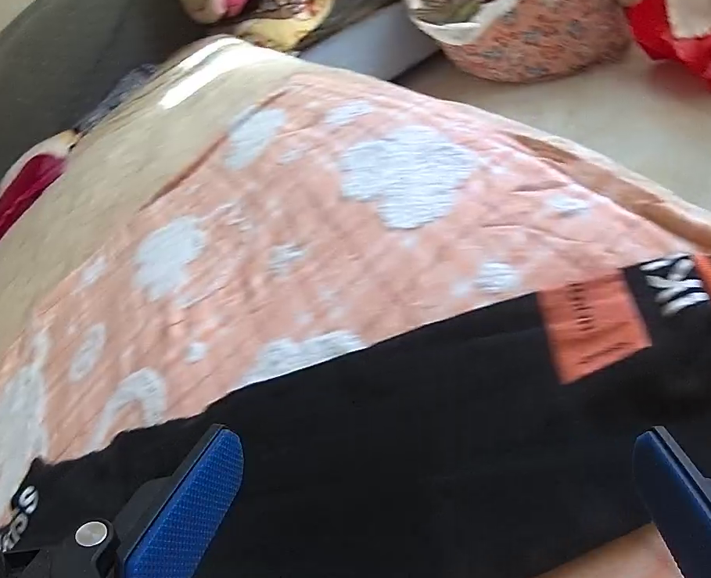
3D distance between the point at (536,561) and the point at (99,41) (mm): 2059
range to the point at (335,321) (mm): 282
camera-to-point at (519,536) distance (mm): 157
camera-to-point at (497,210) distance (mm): 276
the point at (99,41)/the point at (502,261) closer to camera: point at (502,261)
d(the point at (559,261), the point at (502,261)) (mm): 31
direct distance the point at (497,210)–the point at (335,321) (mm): 117
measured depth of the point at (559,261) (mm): 231
